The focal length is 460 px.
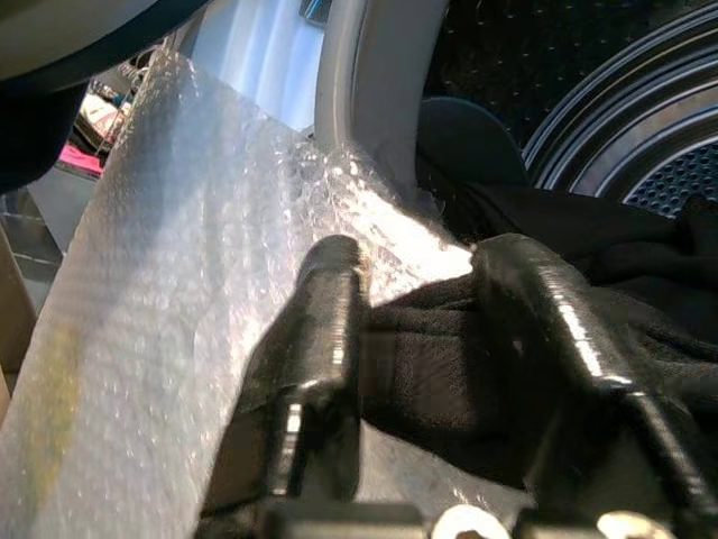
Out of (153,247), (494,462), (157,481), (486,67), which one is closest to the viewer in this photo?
(494,462)

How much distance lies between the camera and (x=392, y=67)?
22.6cm

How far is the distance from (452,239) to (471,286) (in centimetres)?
4.4

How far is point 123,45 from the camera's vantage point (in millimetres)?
211

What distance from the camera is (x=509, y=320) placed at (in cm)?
7.7

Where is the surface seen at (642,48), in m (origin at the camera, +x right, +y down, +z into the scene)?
(0.326, -0.244, 0.516)

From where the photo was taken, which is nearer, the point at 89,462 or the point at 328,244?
the point at 328,244

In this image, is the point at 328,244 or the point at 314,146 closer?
the point at 328,244

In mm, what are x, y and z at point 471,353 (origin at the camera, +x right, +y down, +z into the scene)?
(22, 18, 88)

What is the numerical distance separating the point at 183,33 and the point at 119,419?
187 millimetres

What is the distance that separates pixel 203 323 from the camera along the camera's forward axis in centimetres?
15.7

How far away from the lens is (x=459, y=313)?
0.092 m

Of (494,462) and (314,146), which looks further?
(314,146)

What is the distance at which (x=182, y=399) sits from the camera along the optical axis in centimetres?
15.0

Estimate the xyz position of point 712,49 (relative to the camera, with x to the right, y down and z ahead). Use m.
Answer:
(0.396, -0.236, 0.504)

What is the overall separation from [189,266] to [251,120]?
69mm

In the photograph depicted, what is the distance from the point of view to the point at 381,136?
22.6cm

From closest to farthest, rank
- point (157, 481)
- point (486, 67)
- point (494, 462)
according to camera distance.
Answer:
point (494, 462)
point (157, 481)
point (486, 67)

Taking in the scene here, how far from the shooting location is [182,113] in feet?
0.708

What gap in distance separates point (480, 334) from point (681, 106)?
0.604 metres

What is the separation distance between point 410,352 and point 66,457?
185 mm

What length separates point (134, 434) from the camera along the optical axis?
16.4cm

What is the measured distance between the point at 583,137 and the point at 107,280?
1.849 feet
